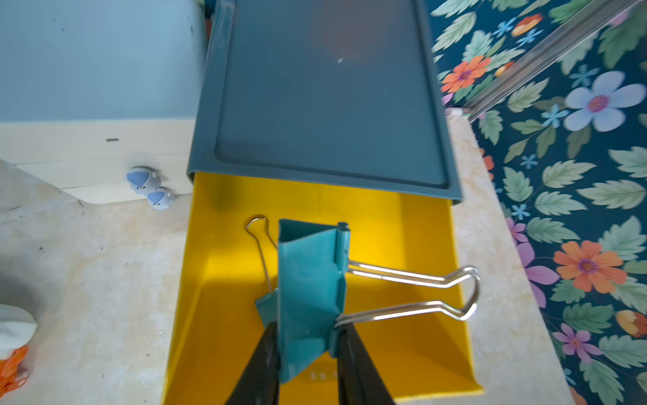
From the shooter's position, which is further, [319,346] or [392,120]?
[392,120]

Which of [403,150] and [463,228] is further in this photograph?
[463,228]

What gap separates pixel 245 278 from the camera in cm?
17.9

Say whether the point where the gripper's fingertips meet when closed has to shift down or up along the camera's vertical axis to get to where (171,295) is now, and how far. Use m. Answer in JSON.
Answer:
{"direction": "down", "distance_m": 0.061}

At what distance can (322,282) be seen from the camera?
0.082 metres

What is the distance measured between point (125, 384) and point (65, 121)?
0.269 meters

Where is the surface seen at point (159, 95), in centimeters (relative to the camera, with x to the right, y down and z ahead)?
(-12.8, -8.5, 18.8)

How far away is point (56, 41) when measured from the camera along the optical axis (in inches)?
7.05

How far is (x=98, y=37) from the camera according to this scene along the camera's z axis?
0.619 ft

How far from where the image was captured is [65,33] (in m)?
0.182

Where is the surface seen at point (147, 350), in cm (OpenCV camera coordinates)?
(-20.0, 16.5, 27.1)

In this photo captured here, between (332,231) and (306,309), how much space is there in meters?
0.027

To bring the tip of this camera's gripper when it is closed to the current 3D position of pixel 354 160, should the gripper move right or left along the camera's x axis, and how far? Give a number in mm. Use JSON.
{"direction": "right", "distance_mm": 27}

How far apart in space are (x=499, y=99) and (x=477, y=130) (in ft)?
0.250

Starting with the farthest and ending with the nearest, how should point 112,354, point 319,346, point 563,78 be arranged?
point 563,78 → point 112,354 → point 319,346

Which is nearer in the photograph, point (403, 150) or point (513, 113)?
point (403, 150)

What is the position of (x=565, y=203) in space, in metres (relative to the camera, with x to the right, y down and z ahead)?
(0.491, 0.000, 0.437)

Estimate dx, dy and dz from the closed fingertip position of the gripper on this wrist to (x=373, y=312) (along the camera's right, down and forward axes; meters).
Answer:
(0.027, -0.004, 0.008)

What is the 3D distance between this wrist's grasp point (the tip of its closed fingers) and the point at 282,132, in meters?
0.107

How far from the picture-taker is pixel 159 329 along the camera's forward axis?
0.919 feet

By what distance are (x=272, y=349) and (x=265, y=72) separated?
0.152m

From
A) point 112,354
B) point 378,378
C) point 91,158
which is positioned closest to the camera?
point 378,378

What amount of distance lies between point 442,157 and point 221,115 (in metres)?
0.159

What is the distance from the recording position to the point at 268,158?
0.136 meters

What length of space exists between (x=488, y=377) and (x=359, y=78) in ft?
1.595

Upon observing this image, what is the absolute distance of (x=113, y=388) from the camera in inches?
10.01

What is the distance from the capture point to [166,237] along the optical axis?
31.0 cm
